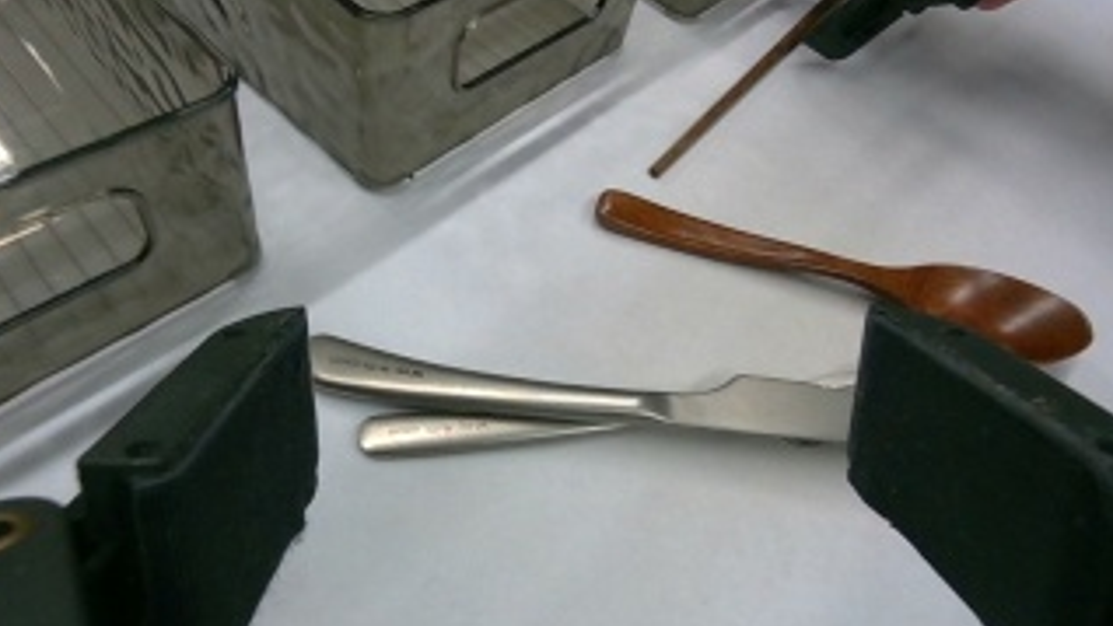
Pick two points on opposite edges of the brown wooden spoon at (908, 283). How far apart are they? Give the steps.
Physical size ≈ 18.0 cm
Edges: (609, 191), (1091, 340)
Size in pixels = sqrt((1091 - 609)^2 + (340 - 191)^2) = 505 px
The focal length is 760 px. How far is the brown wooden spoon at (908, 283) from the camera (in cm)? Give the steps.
Depth = focal length * physical size / size in pixels = 760 * 18.0 / 505 = 27.1 cm
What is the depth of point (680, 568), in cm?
22.0
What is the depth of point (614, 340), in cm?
26.0
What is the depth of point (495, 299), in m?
0.261
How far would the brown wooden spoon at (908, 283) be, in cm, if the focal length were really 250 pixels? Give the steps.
Depth = focal length * physical size / size in pixels = 250 * 18.0 / 505 = 8.9 cm
